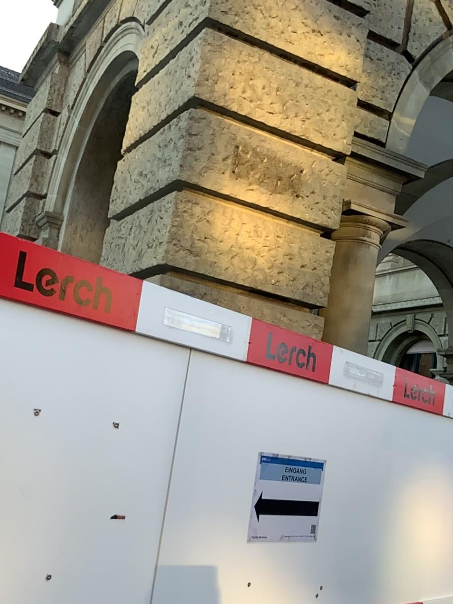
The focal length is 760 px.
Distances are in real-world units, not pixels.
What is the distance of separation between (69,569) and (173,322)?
28.6 inches

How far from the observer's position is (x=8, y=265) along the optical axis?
70.0 inches

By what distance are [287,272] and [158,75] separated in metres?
1.54

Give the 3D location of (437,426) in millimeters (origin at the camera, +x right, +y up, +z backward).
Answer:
(982, -579, -3559)

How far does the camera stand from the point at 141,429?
2.13m

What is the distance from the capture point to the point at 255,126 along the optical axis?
15.5ft

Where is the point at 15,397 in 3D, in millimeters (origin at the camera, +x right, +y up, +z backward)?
(-506, -230, -1814)

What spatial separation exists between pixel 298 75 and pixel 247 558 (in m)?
3.33

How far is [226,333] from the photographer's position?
7.71ft

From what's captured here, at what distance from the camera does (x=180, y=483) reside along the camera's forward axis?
7.41 feet

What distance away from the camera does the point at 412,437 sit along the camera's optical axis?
3.39m

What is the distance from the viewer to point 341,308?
4.97 m

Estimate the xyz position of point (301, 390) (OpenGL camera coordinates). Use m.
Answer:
(0.27, -0.32, -2.71)

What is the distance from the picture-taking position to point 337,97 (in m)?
5.04

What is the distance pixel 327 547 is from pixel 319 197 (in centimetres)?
261

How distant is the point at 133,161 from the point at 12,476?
327 centimetres

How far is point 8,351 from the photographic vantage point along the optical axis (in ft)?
5.91
